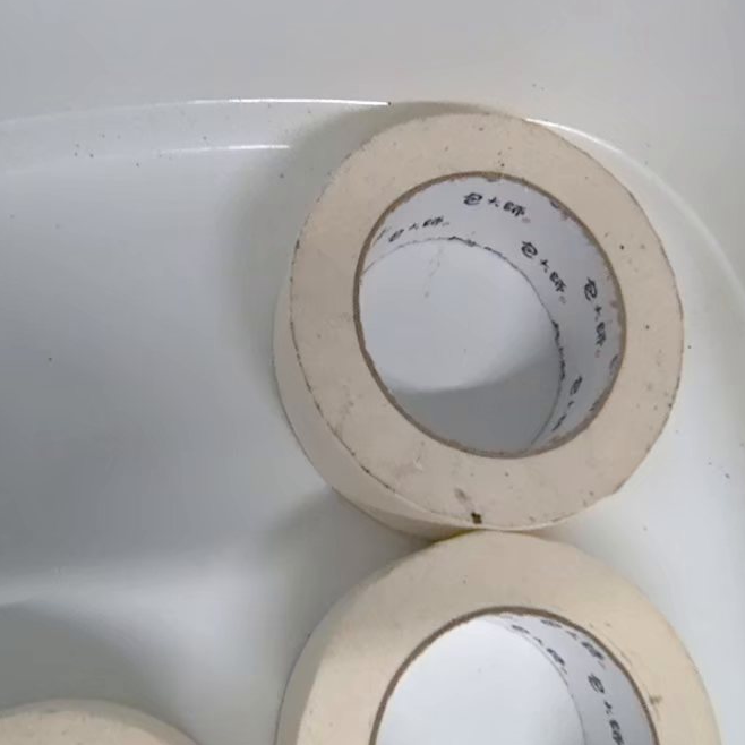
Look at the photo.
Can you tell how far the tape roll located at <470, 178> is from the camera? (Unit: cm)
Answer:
~22.6 centimetres
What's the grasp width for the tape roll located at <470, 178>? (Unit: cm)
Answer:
~12.0 centimetres
